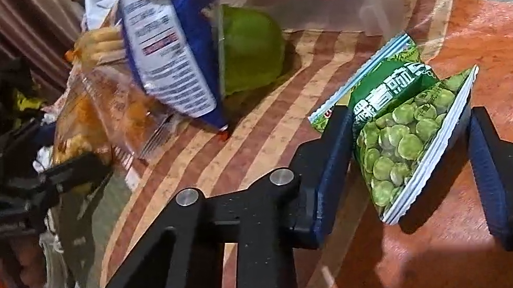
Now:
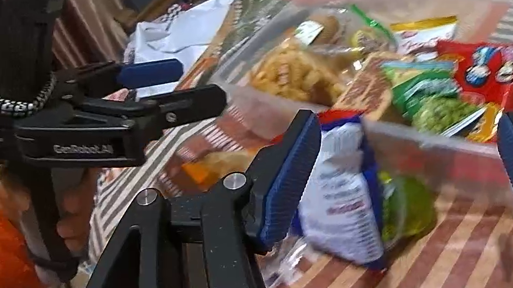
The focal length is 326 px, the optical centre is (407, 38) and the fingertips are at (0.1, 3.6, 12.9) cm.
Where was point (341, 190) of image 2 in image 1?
[148, 23]
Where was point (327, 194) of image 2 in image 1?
[138, 30]
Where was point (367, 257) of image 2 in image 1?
[198, 110]
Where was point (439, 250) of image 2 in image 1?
[293, 96]
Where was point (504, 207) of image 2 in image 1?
[379, 37]
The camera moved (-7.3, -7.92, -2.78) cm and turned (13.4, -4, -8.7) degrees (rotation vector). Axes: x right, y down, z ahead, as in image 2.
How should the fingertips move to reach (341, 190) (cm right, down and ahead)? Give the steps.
Match in image 1: (148, 23)
Lens distortion: too large to triangulate
Depth by eye ≈ 14.5 cm
Right of the camera ≈ -3.2 cm
Down from the camera ≈ 7.5 cm
From the fingertips = (right, down, depth) - fingertips = (-3.2, 7.5, 14.5) - (0.1, 3.6, 12.9) = (-3.3, 3.9, 1.6) cm
Between the fingers? no
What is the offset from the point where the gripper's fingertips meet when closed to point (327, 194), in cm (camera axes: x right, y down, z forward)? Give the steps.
Match in image 1: (138, 30)
Lens distortion: too large to triangulate
Depth by eye ≈ 14.2 cm
Right of the camera ≈ -3.9 cm
Down from the camera ≈ 7.6 cm
From the fingertips = (right, down, depth) - fingertips = (-3.9, 7.6, 14.2) - (0.1, 3.6, 12.9) = (-4.0, 4.0, 1.3) cm
Between the fingers? no
